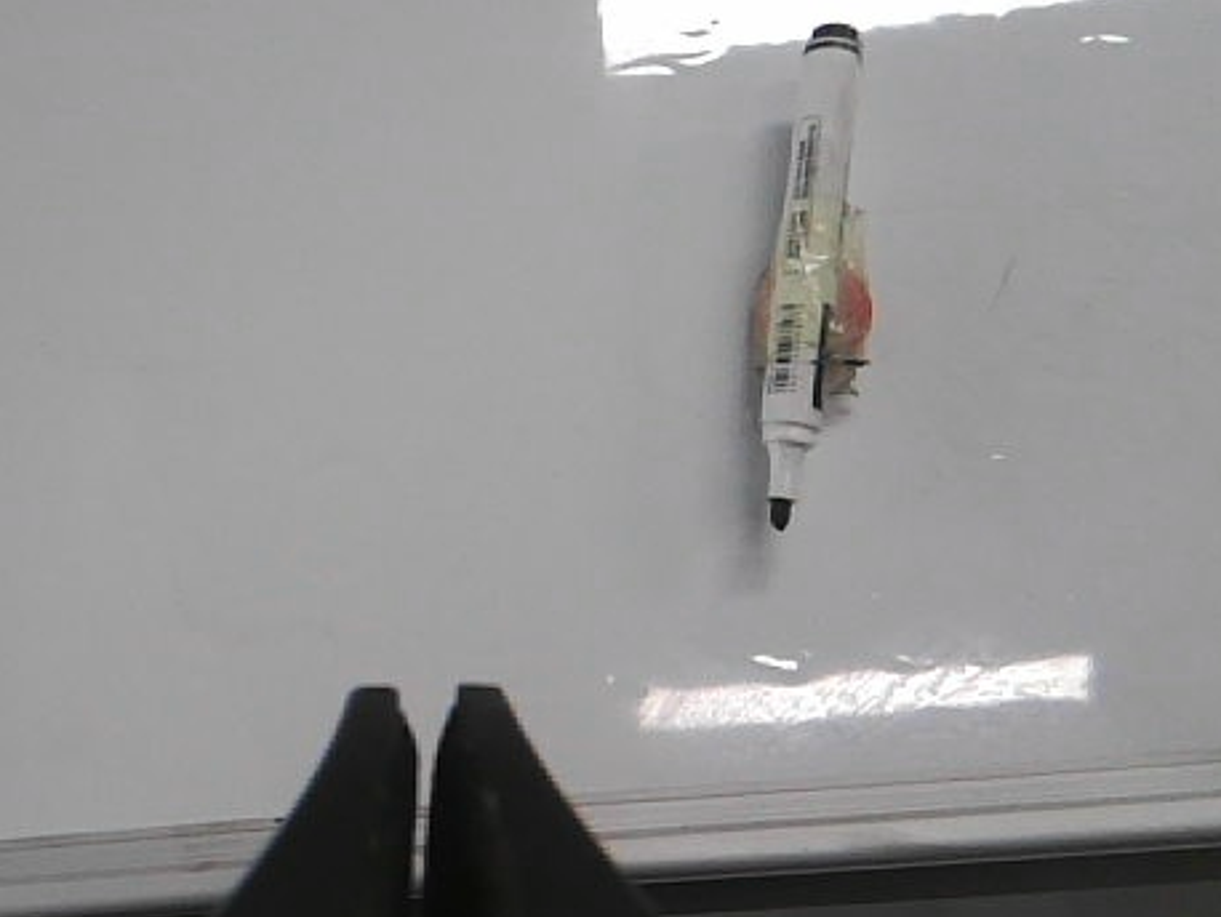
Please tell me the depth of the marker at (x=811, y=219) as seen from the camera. About 34 centimeters
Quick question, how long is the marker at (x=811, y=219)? About 14 centimeters
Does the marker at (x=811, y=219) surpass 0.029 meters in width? Nope
